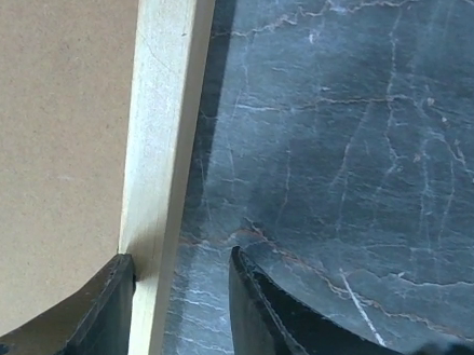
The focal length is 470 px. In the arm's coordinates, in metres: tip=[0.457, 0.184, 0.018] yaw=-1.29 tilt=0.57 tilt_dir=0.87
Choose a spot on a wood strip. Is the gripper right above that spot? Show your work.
Wood strip: at (160, 202)
Going straight down, the gripper lands at: (191, 245)
Gap right in the image ≈ -0.009 m
Gap up in the image ≈ 0.017 m
Image right, in the arm's axes = (cos(yaw), sin(yaw)) = (cos(-1.29), sin(-1.29)) = (0.277, -0.961)
Image up, in the arm's axes = (-sin(yaw), cos(yaw)) = (0.961, 0.277)
Move = gap right × image right + gap up × image up = -0.009 × (0.277, -0.961) + 0.017 × (0.961, 0.277) = (0.014, 0.013) m
Goal = tip + move = (0.457, 0.184) + (0.014, 0.013) = (0.471, 0.197) m
Length of the move = √(0.014² + 0.013²) = 0.019 m
Lined up (within 0.02 m)? 0.019 < 0.02, so yes
